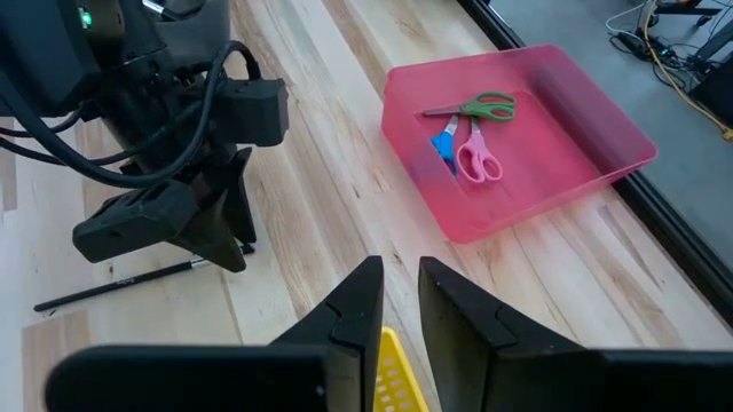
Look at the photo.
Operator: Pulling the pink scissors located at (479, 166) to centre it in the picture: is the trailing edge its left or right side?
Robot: Right.
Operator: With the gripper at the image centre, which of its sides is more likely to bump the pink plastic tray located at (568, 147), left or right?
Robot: Right.
